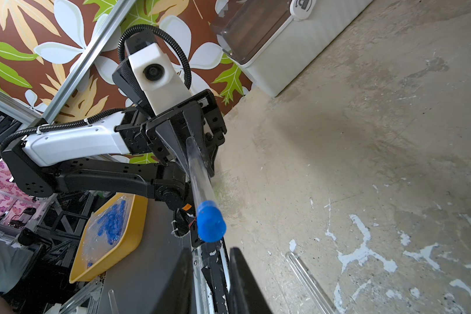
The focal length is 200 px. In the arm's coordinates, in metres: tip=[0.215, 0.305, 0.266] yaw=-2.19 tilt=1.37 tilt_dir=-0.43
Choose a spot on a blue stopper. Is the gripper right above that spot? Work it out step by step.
Blue stopper: at (208, 217)
Where the gripper would land: below the image
Offset right in the image ≈ 0.000 m
Offset up in the image ≈ 0.020 m
Image right, in the arm's axes = (cos(yaw), sin(yaw)) = (cos(-2.19), sin(-2.19)) = (-0.580, -0.814)
Image up, in the arm's axes = (-sin(yaw), cos(yaw)) = (0.814, -0.580)
Move = offset right × image right + offset up × image up = 0.000 × (-0.580, -0.814) + 0.020 × (0.814, -0.580) = (0.016, -0.012) m
Goal = tip + move = (0.215, 0.305) + (0.016, -0.012) = (0.231, 0.293) m
Length of the move = √(0.016² + (-0.012)²) = 0.02000 m
Lined up (within 0.02 m)? 0.02000 ≥ 0.02, so no
